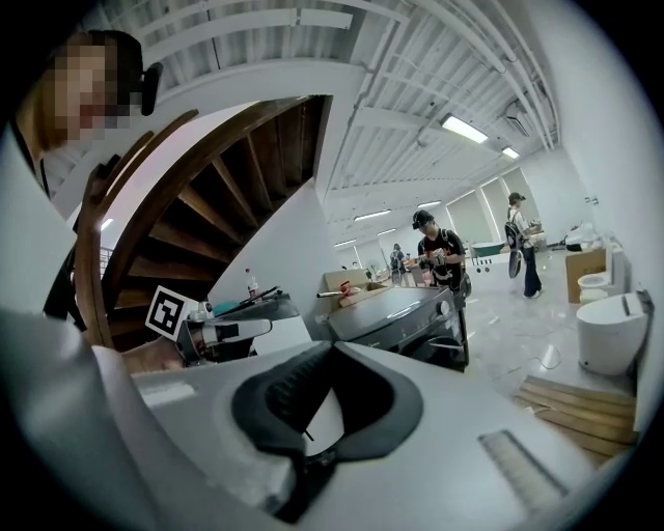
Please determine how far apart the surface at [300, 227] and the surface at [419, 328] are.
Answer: approx. 6.1 feet
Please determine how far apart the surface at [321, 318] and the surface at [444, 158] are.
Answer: approx. 13.0 feet
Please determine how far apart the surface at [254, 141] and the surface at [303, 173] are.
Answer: approx. 3.8 feet
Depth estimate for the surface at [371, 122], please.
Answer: approx. 4.2 feet
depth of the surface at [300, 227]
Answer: approx. 6.8 feet
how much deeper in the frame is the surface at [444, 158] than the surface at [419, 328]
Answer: approx. 6.4 feet
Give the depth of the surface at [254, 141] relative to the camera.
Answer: approx. 3.2 feet
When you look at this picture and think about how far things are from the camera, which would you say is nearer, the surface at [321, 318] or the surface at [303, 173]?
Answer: the surface at [321, 318]
